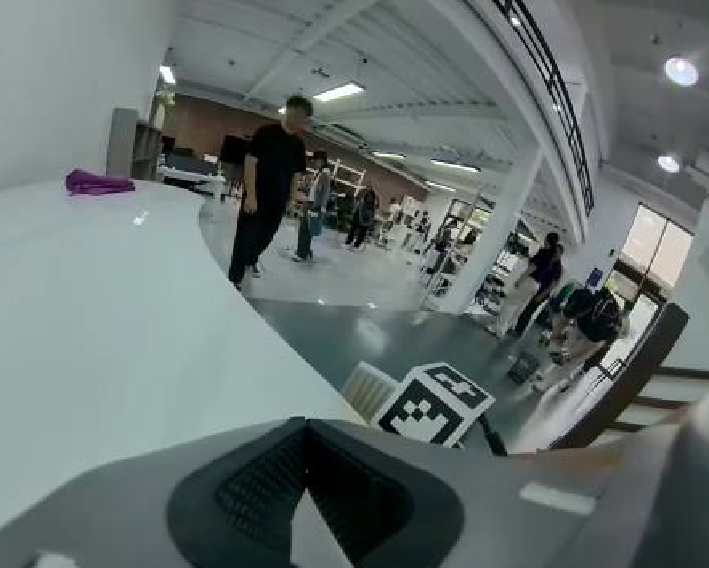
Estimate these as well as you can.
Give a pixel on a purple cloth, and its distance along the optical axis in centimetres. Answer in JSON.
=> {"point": [98, 186], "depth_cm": 34.5}
